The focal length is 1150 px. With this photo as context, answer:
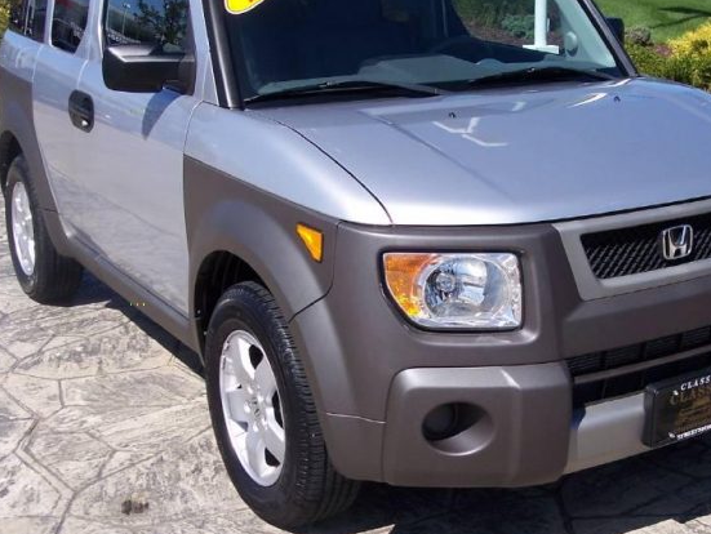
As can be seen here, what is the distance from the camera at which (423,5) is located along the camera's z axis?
181 inches

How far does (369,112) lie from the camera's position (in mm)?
3885

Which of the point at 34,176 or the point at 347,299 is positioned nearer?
the point at 347,299

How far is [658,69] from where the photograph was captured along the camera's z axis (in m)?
9.96

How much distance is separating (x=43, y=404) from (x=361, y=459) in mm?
2254

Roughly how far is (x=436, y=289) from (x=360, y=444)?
509 millimetres

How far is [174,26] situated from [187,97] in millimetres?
381

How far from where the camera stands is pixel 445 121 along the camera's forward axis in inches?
149

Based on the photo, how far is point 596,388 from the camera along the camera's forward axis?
3.43 metres

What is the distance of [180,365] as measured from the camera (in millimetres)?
5544

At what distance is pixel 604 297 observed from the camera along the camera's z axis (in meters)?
3.32

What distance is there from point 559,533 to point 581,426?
2.47 feet

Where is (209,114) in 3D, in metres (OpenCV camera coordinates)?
(-0.51, -0.54, 4.04)

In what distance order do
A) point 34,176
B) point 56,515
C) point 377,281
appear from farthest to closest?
1. point 34,176
2. point 56,515
3. point 377,281

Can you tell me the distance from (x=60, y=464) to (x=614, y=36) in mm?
2885

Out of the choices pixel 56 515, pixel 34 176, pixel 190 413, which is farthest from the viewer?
pixel 34 176

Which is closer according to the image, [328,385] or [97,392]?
[328,385]

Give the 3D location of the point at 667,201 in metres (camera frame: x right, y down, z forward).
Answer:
(0.94, -0.20, 3.43)

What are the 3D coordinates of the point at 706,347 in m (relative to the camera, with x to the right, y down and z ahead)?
(1.10, 0.25, 3.58)

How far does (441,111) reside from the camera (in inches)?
154

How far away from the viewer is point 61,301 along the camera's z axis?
21.2ft

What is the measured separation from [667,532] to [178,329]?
1.97 metres

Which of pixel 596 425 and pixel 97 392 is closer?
pixel 596 425
